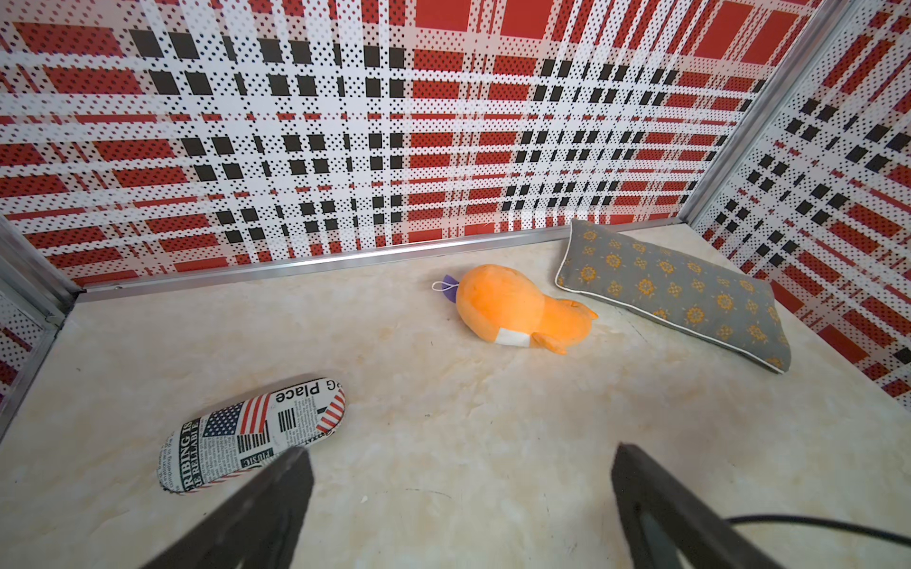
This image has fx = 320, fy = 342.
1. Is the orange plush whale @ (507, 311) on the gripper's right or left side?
right
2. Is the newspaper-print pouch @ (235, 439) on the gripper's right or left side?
left
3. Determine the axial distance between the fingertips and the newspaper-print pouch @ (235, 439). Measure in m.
0.147 metres
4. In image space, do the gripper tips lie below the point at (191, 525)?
no
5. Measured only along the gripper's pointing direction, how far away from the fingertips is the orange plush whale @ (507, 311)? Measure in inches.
11.0 inches
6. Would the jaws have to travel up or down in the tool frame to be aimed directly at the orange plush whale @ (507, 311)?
down
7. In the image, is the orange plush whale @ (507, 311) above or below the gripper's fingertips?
above
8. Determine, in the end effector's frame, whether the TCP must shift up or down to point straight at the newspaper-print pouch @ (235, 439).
down
